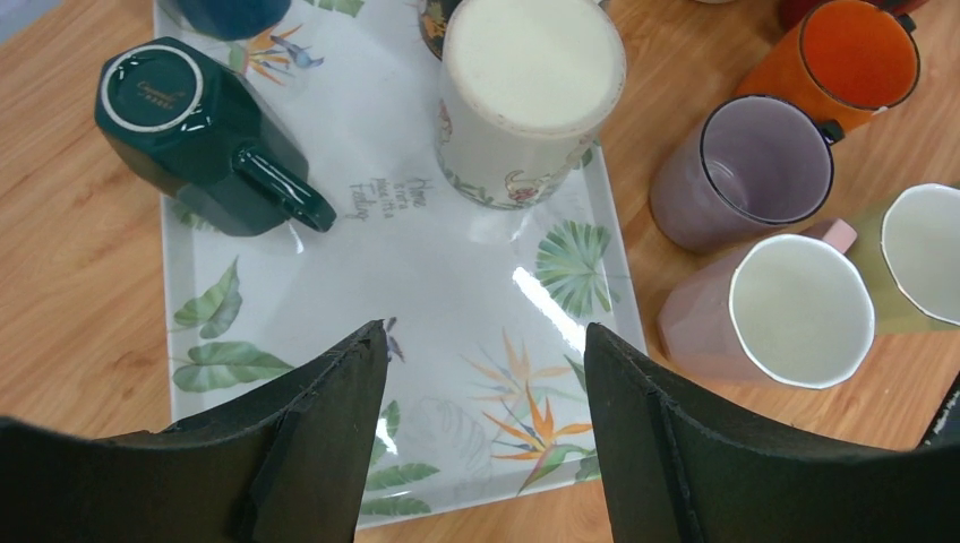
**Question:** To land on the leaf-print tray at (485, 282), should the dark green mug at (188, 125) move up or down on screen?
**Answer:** down

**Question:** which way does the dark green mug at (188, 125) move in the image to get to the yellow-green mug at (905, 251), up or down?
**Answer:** down

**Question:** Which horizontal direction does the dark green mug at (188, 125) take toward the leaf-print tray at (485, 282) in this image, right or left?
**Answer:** right

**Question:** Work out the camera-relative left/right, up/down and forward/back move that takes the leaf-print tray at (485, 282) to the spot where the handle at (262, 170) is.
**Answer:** 122 mm left, 63 mm up and 80 mm back

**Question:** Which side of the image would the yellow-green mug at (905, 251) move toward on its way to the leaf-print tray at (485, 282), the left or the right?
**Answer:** left

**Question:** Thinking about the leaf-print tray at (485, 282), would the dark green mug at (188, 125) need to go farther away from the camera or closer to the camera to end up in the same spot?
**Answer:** farther

